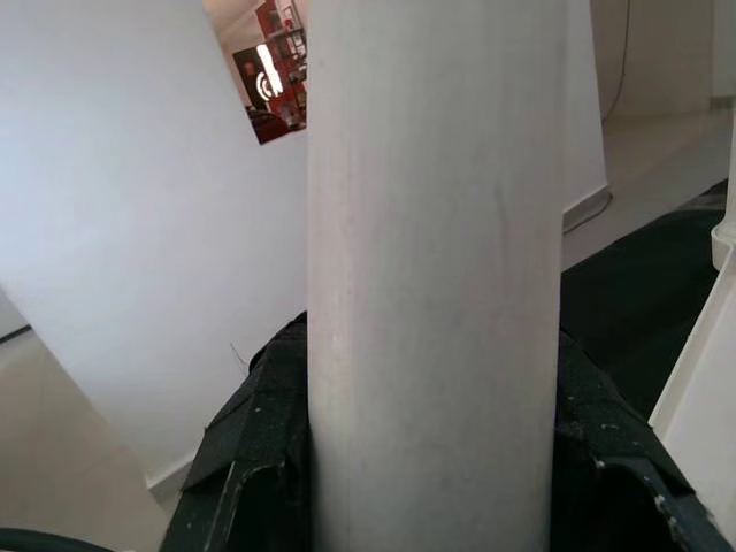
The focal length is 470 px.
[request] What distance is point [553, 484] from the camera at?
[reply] About 2.6in
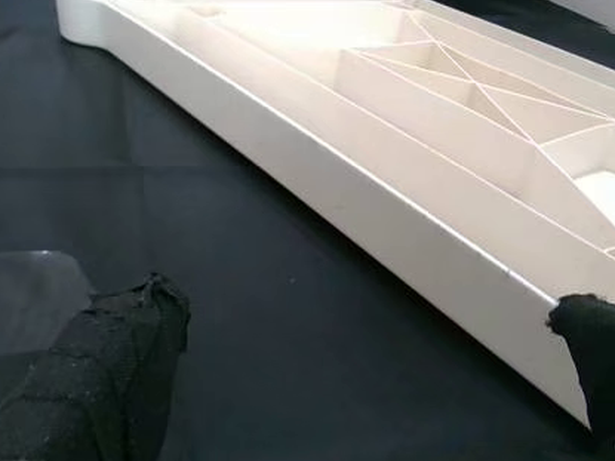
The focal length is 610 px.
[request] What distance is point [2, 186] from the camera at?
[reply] About 11.4in
